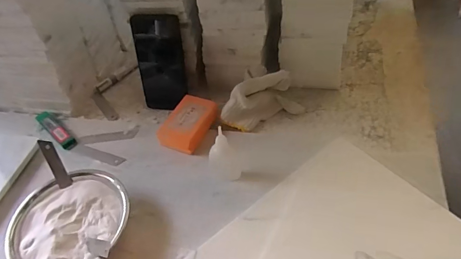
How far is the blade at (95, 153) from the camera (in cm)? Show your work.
Opposite edges: (73, 147), (122, 163)
Real size across the line of sight ≈ 8.3 cm
Size in the image = √((122 − 73)² + (163 − 147)²) = 52 px
Focal length ≈ 360 px
Depth = focal length × real size / size in the image = 360 × 8.3 / 52 = 57.5 cm
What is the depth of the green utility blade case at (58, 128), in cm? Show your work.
Opposite edges: (40, 113), (72, 147)
Real size across the line of sight ≈ 8.0 cm
Size in the image = √((72 − 40)² + (147 − 113)²) = 47 px
Depth = focal length × real size / size in the image = 360 × 8.0 / 47 = 61.3 cm
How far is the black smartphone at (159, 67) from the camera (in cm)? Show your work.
Opposite edges: (153, 14), (167, 109)
Real size across the line of sight ≈ 16.1 cm
Size in the image = √((167 − 153)² + (109 − 14)²) = 96 px
Depth = focal length × real size / size in the image = 360 × 16.1 / 96 = 60.4 cm
